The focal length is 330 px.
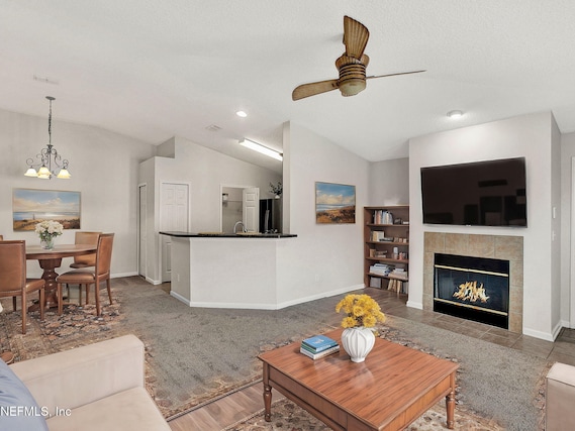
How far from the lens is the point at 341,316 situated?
4178 mm

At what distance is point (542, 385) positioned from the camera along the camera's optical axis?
2.60m

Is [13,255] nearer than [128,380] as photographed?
No

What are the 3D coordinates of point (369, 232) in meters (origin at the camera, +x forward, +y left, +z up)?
(5.87, -1.46, -0.31)

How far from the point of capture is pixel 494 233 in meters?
3.95

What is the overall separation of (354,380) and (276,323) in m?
2.24

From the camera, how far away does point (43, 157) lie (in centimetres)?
589

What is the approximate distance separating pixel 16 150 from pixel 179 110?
3186 millimetres

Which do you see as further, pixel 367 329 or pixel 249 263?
pixel 249 263

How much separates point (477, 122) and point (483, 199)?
3.03 feet

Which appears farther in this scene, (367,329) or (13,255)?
(13,255)

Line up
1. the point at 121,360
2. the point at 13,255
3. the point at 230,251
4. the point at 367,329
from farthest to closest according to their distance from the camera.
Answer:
the point at 230,251 → the point at 13,255 → the point at 367,329 → the point at 121,360

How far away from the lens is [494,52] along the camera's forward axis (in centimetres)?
264

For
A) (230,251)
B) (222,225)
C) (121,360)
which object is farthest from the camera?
(222,225)

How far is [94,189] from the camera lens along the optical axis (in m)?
6.38

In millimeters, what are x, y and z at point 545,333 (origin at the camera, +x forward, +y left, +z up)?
(3567, -2775, -1273)

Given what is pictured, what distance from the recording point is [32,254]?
13.2ft

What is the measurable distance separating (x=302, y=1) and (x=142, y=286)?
5.31 m

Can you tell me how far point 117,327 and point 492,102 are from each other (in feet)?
16.0

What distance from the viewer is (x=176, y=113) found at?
5143 millimetres

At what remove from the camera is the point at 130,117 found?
18.3 feet

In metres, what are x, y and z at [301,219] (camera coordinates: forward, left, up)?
(4.82, -0.21, -0.06)

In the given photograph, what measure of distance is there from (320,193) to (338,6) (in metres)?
2.95
